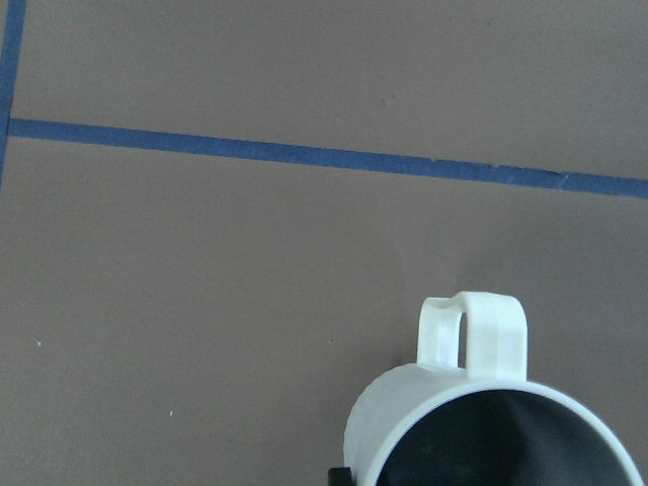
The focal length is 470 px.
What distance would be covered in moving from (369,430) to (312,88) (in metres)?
0.174

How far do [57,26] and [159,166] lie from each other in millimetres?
97

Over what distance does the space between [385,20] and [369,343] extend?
17.5 centimetres

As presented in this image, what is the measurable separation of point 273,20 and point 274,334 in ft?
0.557

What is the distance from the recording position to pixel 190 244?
0.824 ft

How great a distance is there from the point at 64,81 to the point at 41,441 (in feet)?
0.633

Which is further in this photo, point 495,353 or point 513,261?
point 513,261

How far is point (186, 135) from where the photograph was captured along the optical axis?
0.254 meters

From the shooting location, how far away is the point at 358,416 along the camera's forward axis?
0.228 metres

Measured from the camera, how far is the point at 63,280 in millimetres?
250

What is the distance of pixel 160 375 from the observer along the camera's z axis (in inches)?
9.76

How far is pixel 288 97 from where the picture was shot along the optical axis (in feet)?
0.835

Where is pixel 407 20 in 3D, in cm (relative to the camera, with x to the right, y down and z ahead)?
(4.5, -12.3, 25.6)

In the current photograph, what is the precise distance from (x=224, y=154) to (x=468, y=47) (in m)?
0.144

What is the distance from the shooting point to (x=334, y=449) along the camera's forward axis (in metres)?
0.246

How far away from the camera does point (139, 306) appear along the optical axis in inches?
9.83

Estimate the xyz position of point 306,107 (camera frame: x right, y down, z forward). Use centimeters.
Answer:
(-1.0, -7.5, 25.4)

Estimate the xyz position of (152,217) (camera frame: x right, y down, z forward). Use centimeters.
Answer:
(-9.2, -1.5, 25.2)

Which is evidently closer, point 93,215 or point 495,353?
point 495,353

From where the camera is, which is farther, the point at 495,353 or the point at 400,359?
the point at 400,359

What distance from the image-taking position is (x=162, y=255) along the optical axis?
0.251 meters
